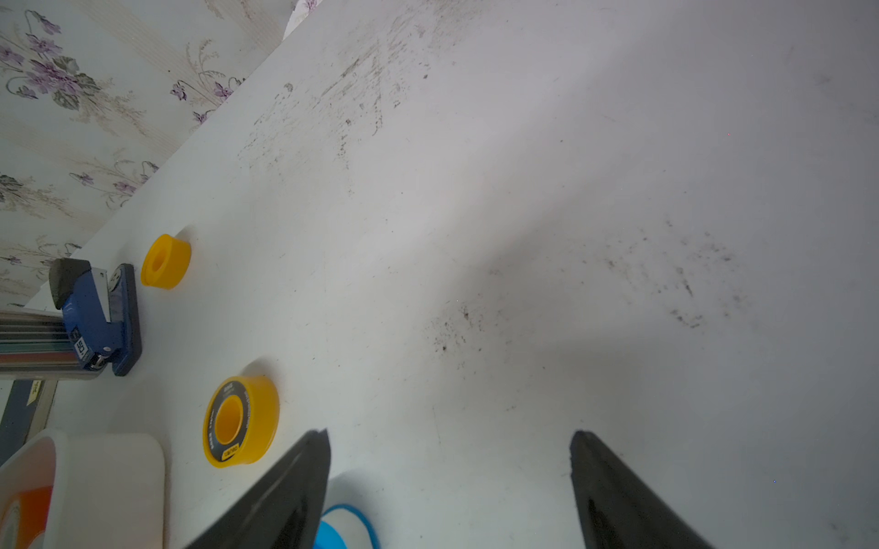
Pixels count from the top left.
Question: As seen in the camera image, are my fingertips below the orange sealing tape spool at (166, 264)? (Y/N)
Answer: Y

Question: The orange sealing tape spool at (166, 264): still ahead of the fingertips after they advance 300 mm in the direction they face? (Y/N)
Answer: N

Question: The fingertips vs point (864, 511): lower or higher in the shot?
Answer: Higher

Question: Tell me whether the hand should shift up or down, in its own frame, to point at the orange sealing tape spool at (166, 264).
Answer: Down

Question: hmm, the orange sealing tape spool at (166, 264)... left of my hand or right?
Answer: Left

